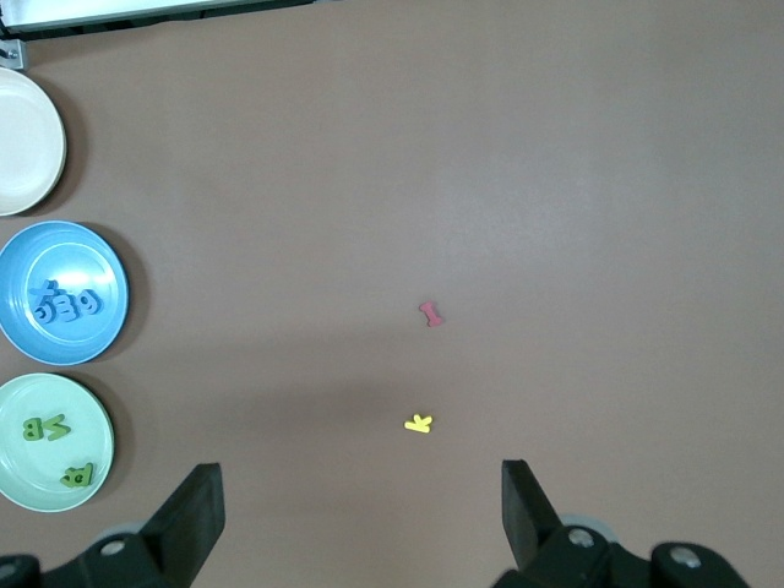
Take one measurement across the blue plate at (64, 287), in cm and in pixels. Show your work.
Real size ≈ 19.6 cm
Opposite edges: (64, 222), (64, 364)
Size in the image = 364 - 222 = 142 px
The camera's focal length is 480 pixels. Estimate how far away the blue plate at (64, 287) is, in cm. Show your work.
Depth = focal length × real size / size in the image = 480 × 19.6 / 142 = 66.3 cm
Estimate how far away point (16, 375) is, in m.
0.681
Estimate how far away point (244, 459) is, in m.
0.656
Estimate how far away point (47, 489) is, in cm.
67.6
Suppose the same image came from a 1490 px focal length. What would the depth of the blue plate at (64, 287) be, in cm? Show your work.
Depth = focal length × real size / size in the image = 1490 × 19.6 / 142 = 205.7 cm
